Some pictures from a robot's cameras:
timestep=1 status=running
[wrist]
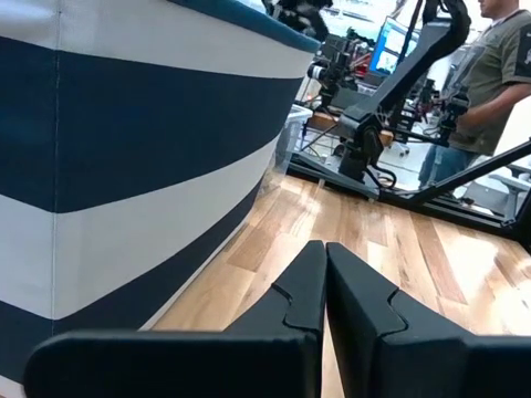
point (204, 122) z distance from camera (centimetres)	22.1
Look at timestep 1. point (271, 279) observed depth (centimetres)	41.3
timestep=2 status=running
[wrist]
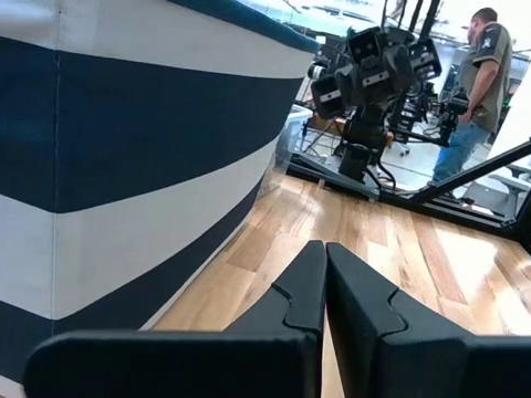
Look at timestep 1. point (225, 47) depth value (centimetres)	19.7
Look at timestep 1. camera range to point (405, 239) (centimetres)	61.7
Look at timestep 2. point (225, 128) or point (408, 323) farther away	point (225, 128)
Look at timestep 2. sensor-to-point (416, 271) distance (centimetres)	51.3
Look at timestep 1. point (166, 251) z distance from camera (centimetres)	26.5
